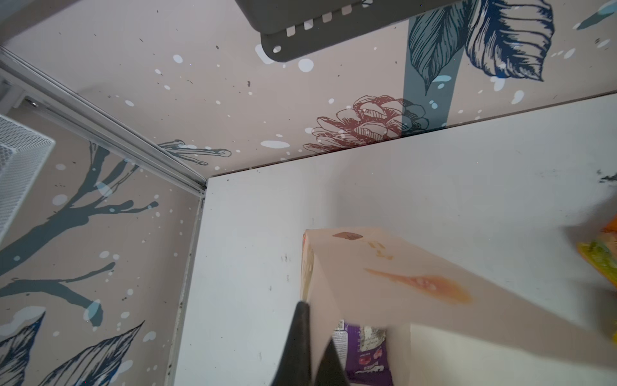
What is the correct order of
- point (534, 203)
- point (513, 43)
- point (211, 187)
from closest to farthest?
point (513, 43) < point (534, 203) < point (211, 187)

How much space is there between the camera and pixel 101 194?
0.415m

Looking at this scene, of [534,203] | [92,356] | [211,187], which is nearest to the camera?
[534,203]

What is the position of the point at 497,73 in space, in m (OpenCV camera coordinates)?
(0.318, -0.179, 0.362)

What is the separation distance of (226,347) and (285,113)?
441 millimetres

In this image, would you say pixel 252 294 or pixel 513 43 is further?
pixel 252 294

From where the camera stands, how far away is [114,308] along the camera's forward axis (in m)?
0.412

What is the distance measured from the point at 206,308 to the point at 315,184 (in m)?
0.340

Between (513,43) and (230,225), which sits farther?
(230,225)

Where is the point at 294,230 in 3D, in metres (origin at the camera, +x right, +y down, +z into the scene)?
(-0.026, 0.084, 0.464)

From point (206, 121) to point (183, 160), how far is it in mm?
165

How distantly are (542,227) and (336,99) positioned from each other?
38.1 cm

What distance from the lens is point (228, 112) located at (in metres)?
0.423

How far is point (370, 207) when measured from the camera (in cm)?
43.2

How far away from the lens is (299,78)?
0.367 meters

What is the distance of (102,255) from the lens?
1.332ft

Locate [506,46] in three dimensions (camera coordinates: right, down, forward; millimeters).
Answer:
(300, -199, 326)

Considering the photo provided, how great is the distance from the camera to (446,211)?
0.386m

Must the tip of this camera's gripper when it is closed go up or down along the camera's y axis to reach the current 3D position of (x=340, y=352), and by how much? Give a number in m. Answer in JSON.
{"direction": "down", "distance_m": 0.067}

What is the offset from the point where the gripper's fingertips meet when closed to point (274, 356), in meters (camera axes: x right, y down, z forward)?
(-0.058, 0.230, 0.293)

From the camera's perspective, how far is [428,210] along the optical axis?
396mm

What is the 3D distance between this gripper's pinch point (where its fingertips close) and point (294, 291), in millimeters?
352

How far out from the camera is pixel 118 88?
367mm

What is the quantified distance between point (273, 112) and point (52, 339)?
1.610ft

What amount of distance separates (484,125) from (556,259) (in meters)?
0.236

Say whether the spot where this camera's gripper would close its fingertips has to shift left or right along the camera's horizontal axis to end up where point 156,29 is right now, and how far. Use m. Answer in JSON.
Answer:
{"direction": "left", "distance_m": 0.202}

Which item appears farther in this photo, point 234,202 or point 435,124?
point 234,202
